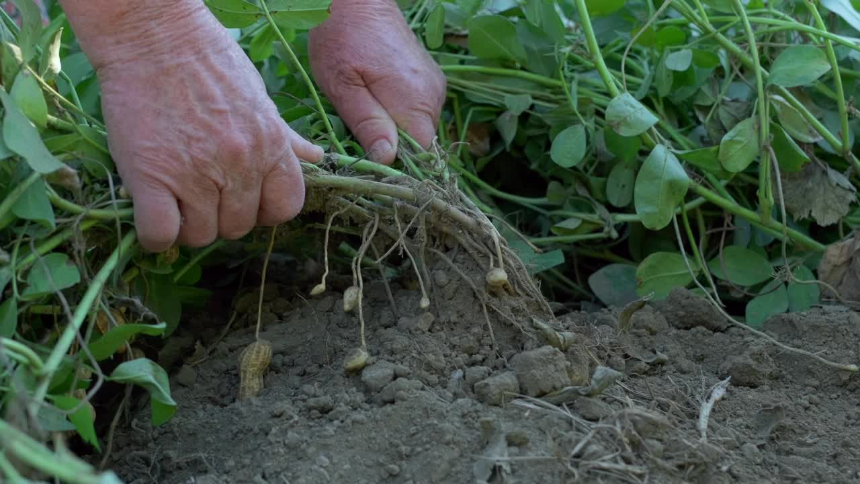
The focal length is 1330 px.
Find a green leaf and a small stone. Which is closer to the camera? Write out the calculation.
Green leaf: pixel (660, 187), depth ≈ 75.4 cm
Small stone: pixel (541, 370), depth ≈ 64.0 cm
Depths: 64.0 < 75.4
Closer to the camera: small stone
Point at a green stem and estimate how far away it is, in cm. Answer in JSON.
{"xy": [80, 313], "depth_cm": 59.8}
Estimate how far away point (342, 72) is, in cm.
82.8
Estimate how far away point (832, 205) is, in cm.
83.1
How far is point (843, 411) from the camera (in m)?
0.682
